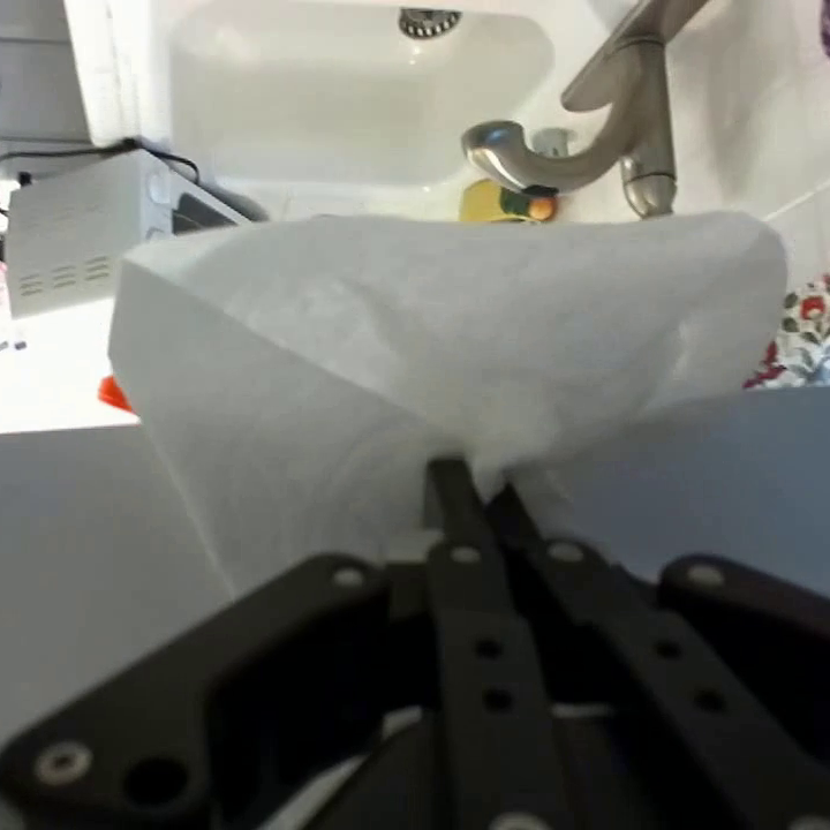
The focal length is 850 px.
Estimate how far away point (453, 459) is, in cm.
16.6
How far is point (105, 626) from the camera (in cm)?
17.2
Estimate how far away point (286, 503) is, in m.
0.18
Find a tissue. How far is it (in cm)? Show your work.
Position in the image: (430, 347)
Edges: (144, 428), (782, 294)
Apparent size = sqrt((782 - 144)**2 + (428 - 294)**2) = 652 px
Real size ~ 13.2 cm
Depth = focal length * real size / apparent size = 850 * 13.2 / 652 = 17.2 cm
